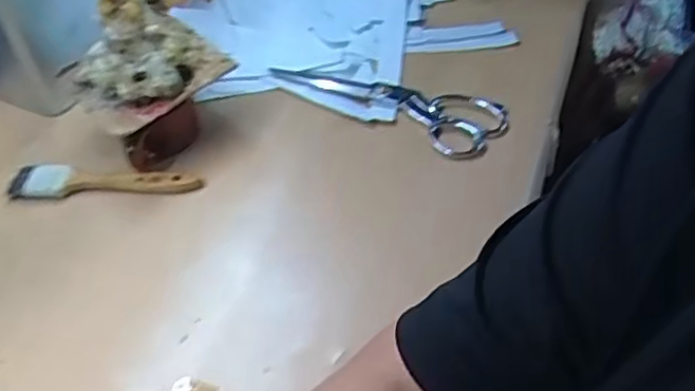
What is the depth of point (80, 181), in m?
0.622
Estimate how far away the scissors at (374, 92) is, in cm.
68.0
